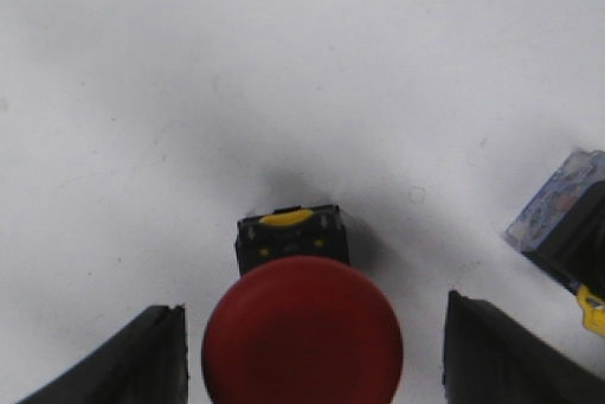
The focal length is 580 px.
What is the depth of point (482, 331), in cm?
10.0
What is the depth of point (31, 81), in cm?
17.2
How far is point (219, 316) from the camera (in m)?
0.11
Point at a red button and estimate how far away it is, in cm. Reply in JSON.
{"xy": [304, 348], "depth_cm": 11.0}
